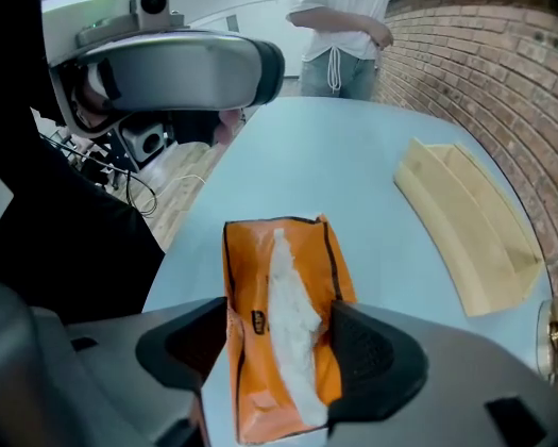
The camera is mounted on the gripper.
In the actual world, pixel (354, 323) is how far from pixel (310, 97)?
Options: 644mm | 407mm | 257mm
644mm
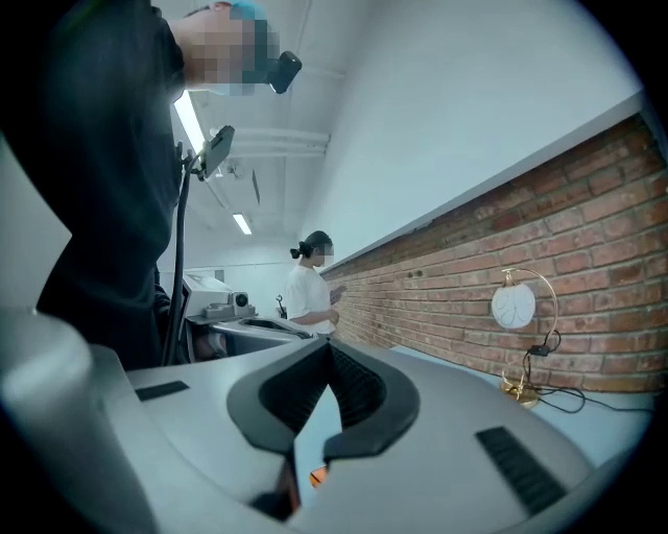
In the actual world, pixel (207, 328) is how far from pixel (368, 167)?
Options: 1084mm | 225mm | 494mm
1084mm
